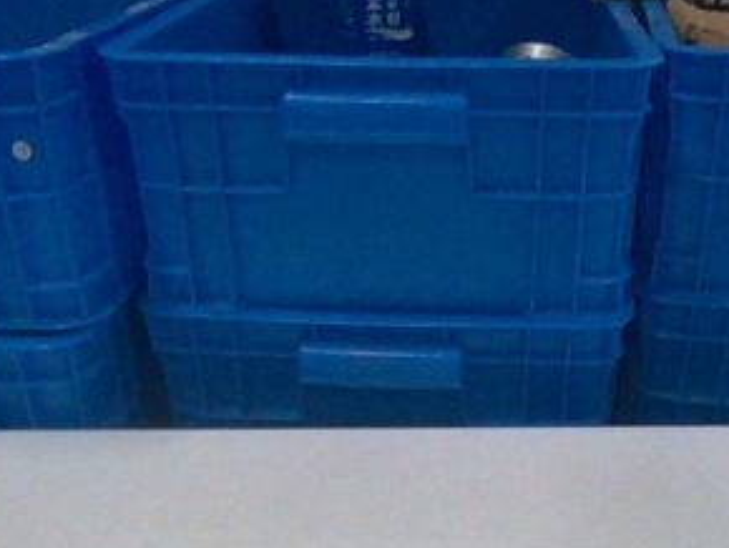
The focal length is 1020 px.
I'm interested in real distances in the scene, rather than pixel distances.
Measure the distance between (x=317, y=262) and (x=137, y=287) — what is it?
0.415 feet

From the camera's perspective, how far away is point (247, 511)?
54.3 cm

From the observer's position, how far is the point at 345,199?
619 millimetres

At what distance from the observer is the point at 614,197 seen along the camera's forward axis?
603 mm

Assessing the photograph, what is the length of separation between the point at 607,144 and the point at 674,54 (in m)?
0.07

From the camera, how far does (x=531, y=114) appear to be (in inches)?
22.90

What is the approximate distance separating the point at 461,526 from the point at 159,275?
0.848 feet

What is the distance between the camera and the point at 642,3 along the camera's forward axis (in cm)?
76.1

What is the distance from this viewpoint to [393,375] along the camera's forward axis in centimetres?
64.2

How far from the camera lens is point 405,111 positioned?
0.57 metres

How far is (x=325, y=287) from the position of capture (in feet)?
2.12

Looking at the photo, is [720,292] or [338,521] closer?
[338,521]

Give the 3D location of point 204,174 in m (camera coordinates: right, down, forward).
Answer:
(-0.092, -0.056, 0.625)

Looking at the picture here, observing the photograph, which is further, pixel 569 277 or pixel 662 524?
pixel 569 277

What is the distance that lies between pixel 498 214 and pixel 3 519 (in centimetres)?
32.4

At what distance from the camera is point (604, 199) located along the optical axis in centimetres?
60.3

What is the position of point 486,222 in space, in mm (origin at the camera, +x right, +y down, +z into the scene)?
(73, -30, 614)

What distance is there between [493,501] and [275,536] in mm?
118

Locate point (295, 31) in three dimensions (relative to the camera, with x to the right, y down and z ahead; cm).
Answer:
(-6.0, -21.9, 98.1)

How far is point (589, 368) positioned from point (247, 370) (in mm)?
222
